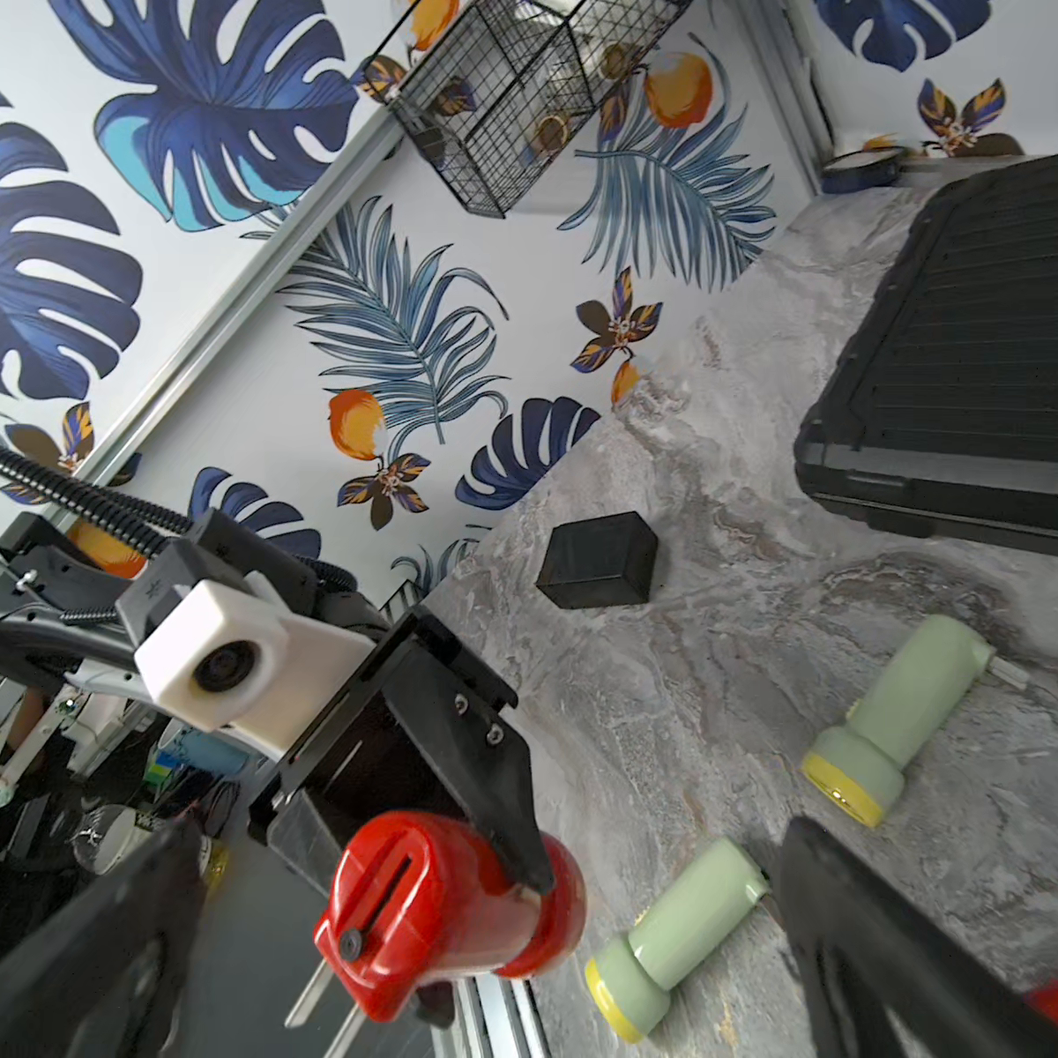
required jaw opening for the small black box at <598, 563> (cm): 8.0
the small black box at <598, 563> camera range (cm): 56.0
the small black box at <598, 563> span (cm): 11.3
